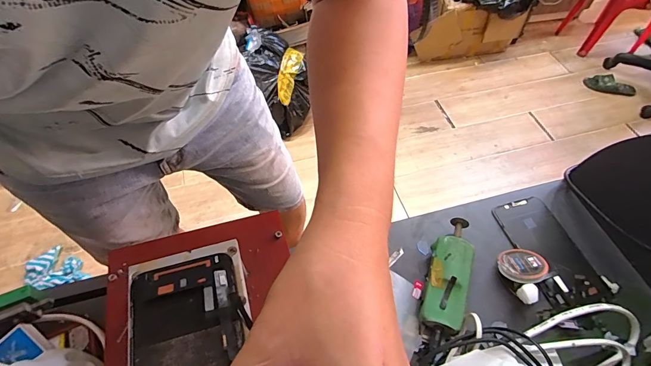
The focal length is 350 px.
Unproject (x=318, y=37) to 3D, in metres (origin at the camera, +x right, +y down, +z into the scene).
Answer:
(-0.006, -0.127, 0.310)

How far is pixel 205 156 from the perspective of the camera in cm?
55.7

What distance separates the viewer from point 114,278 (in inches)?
12.29

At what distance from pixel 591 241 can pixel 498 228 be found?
11.0cm

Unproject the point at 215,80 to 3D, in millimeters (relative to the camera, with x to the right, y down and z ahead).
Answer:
(-155, -144, 499)

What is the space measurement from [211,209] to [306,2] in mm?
1008

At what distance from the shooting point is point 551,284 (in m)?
0.391

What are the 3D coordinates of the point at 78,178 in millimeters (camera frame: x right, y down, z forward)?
(-294, -5, 421)

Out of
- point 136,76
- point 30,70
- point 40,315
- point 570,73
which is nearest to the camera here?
point 30,70

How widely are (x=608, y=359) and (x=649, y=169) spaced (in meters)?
0.208

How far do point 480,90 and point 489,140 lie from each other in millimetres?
331

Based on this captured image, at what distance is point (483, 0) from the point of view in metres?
1.566

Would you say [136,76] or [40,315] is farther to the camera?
[40,315]

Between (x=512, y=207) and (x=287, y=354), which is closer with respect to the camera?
(x=287, y=354)

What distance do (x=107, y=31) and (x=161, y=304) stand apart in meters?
0.194

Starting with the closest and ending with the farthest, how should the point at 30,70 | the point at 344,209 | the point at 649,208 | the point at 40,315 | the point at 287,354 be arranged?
the point at 287,354 < the point at 344,209 < the point at 30,70 < the point at 40,315 < the point at 649,208

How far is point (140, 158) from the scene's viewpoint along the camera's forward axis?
450mm

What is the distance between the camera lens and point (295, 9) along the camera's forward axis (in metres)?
1.592

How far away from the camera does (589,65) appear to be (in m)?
1.809

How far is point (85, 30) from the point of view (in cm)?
24.1

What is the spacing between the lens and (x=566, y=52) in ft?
6.053

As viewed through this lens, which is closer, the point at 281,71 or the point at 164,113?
the point at 164,113

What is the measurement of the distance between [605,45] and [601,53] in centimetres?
5.2
